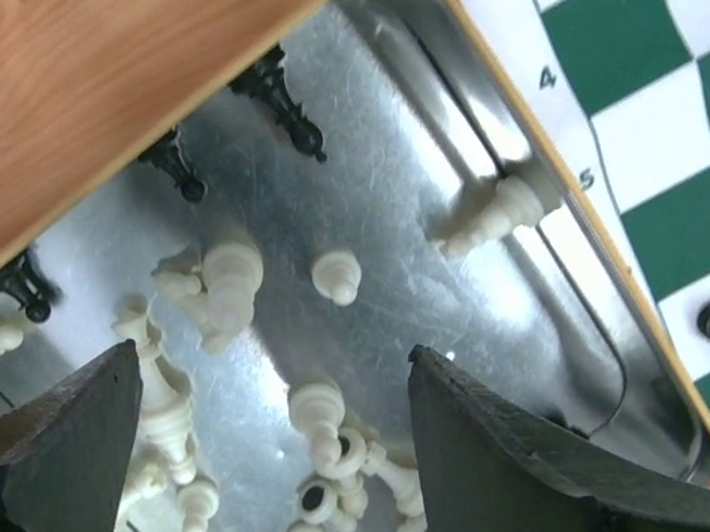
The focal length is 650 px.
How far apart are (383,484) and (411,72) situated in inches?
5.69

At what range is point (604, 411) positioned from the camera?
250 millimetres

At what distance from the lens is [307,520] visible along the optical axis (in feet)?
0.747

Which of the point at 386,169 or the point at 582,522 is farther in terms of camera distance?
the point at 386,169

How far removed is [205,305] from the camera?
0.673ft

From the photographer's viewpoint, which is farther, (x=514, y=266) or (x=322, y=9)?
(x=514, y=266)

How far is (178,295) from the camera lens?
0.667ft

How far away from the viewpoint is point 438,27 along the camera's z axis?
0.195 meters

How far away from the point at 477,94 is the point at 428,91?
0.051ft

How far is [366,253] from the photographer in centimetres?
21.9

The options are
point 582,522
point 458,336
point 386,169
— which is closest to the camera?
point 582,522

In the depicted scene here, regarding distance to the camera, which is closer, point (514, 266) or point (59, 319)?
point (59, 319)

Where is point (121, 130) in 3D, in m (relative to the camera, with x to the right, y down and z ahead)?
(-0.074, -0.043, 0.200)

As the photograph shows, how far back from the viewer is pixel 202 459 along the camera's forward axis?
0.227 meters

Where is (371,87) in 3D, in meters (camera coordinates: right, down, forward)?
(0.004, -0.055, 0.205)

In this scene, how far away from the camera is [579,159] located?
0.738ft

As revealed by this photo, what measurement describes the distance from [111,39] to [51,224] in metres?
0.060

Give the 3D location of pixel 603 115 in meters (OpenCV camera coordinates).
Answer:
(0.080, -0.049, 0.223)

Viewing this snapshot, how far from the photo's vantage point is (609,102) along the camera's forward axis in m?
0.222

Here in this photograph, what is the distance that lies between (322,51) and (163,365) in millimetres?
114

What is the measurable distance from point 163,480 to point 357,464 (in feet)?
0.222

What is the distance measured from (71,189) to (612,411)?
209mm

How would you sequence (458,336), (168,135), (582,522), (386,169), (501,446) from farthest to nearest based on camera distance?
(458,336) → (386,169) → (168,135) → (501,446) → (582,522)
